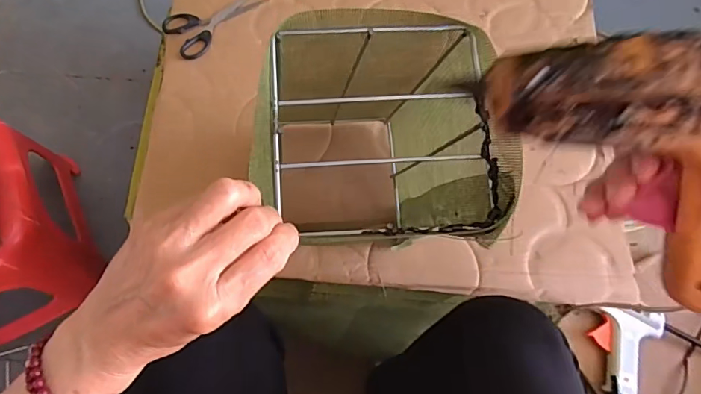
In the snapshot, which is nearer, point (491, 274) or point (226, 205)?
point (226, 205)

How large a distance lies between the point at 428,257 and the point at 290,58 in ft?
0.95

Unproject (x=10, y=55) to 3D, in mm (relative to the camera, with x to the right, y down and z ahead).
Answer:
(-752, -310, 919)

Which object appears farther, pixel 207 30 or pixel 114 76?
pixel 114 76

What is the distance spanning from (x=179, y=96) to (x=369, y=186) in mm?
267

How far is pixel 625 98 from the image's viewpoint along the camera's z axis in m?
0.23

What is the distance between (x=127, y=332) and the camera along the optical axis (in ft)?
0.80

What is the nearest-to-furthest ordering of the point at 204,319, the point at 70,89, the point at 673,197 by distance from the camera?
the point at 204,319 → the point at 673,197 → the point at 70,89

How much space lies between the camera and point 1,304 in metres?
0.83

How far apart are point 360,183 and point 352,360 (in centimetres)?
35.4

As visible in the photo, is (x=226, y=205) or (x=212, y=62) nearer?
(x=226, y=205)

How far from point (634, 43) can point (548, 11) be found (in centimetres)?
51.2

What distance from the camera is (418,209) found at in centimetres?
51.6

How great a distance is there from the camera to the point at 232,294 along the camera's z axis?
233 millimetres

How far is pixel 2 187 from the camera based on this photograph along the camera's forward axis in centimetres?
55.9

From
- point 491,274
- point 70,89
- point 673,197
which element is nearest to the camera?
point 673,197

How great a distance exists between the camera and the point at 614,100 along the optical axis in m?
0.23

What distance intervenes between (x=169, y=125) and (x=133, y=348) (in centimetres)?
36.4

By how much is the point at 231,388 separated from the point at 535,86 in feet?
1.10

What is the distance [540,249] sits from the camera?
573mm

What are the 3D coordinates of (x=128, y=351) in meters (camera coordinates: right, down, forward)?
(-0.122, 0.085, 0.252)

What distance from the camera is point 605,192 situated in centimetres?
28.2

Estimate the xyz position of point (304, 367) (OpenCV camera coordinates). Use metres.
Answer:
(-0.081, 0.275, 0.798)
